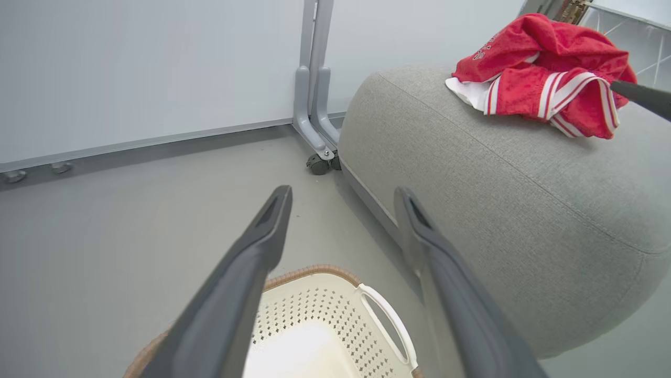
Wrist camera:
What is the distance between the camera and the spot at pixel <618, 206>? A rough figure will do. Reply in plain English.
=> The camera is 284mm from the spot at pixel <618, 206>.
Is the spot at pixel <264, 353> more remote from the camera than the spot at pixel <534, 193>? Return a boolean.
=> True
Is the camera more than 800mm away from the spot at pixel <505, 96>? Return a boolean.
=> False
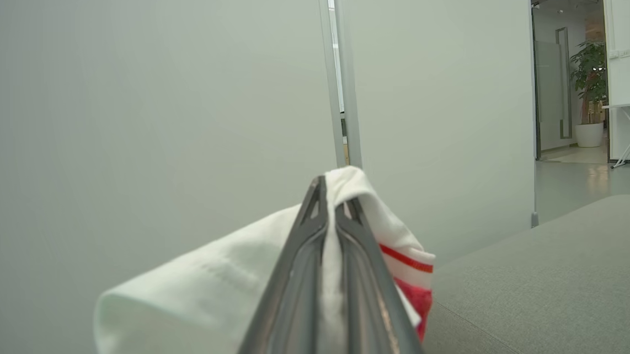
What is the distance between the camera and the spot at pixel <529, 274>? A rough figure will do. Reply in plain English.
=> The camera is 530mm from the spot at pixel <529, 274>.
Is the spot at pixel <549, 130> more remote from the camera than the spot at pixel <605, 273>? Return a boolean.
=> True
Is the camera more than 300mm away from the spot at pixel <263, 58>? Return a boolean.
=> True
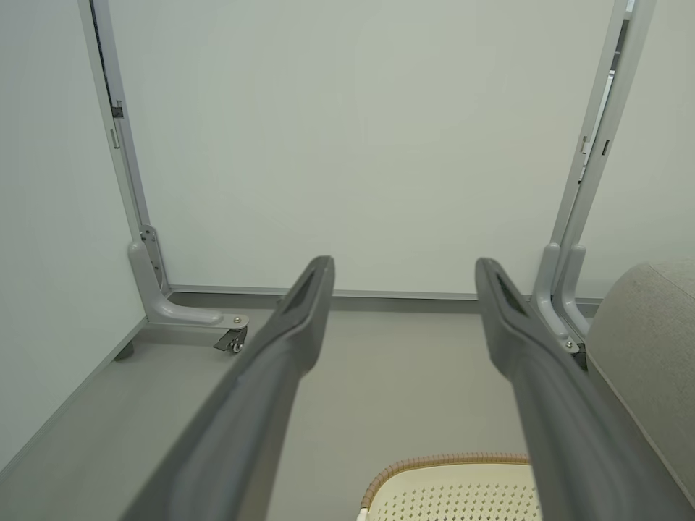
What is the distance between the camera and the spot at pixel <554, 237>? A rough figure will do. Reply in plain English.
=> The camera is 816mm from the spot at pixel <554, 237>.
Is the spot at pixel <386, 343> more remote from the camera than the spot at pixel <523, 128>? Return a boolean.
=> True
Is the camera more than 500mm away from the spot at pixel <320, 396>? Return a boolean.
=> True
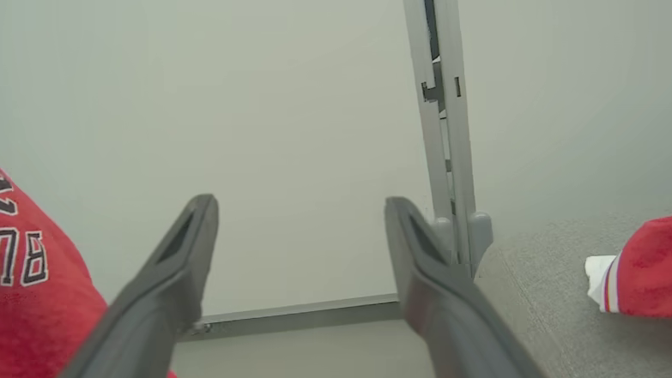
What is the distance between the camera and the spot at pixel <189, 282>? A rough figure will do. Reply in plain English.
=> The camera is 84mm from the spot at pixel <189, 282>.
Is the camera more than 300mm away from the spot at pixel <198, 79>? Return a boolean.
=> True
